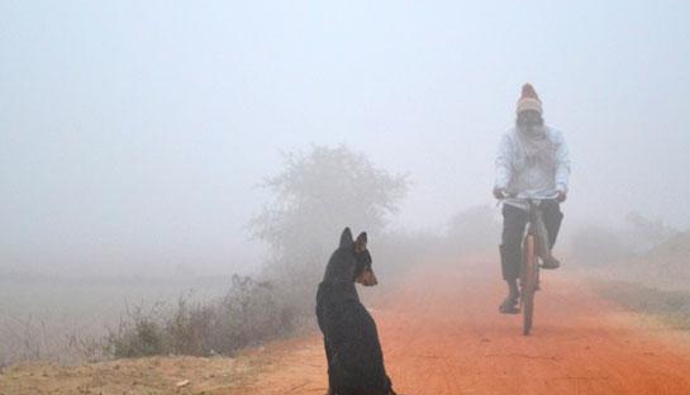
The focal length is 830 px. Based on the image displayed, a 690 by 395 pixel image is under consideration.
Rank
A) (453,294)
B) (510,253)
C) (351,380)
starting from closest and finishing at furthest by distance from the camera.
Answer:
(351,380), (510,253), (453,294)

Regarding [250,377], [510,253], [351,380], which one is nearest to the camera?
[351,380]

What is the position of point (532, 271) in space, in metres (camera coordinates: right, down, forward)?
(2.39, 0.95, 10.62)

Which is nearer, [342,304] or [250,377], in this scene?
[342,304]

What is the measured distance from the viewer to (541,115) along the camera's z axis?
38.3 ft

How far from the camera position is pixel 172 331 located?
1023 cm

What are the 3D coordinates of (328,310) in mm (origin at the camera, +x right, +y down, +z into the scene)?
(-133, 918, 6734)

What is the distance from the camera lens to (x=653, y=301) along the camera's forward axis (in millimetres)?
14858

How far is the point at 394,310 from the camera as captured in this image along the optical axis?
47.3 ft

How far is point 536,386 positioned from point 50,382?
4.34 m

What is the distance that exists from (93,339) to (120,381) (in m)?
3.56

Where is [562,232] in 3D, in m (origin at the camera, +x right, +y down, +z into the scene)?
(13.66, 2.19, 52.22)

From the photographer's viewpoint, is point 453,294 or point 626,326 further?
point 453,294

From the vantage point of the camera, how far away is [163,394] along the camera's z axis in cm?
718

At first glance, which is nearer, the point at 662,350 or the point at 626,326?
the point at 662,350

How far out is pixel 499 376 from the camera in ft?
25.0

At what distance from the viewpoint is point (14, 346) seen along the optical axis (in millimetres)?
12593

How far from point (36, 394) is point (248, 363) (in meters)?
2.58

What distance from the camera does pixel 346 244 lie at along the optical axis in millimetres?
7104

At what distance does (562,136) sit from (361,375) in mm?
6581

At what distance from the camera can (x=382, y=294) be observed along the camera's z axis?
1754 cm

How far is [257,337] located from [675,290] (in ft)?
34.2

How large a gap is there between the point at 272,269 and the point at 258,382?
15960mm
